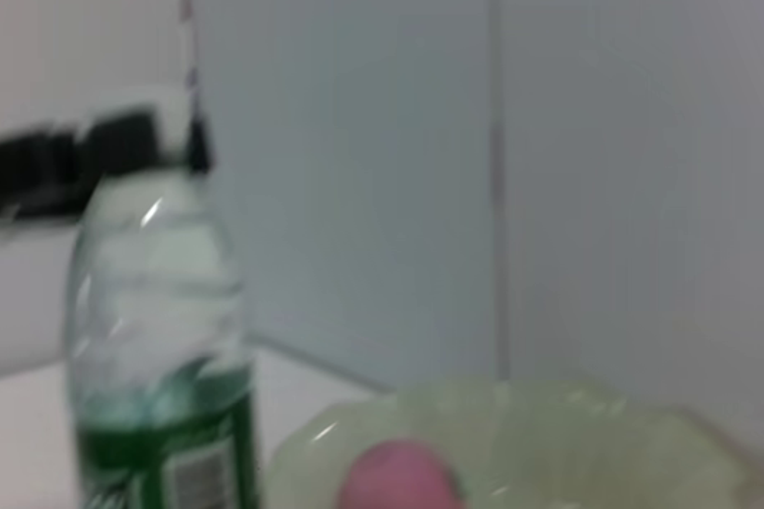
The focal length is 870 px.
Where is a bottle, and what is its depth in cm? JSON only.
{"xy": [155, 397], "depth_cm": 28.2}
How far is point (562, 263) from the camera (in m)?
0.491
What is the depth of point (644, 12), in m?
0.430
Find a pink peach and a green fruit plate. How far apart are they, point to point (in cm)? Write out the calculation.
Pink peach: at (404, 489), depth ≈ 39.2 cm
Green fruit plate: at (564, 427), depth ≈ 46.7 cm
Gap in the image plane ≈ 9.3 cm
Depth gap = 46.7 - 39.2 = 7.5 cm
Total distance = sqrt(gap in the image plane^2 + depth gap^2) = sqrt(9.3^2 + 7.5^2) = 11.9 cm
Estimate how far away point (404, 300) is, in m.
0.610
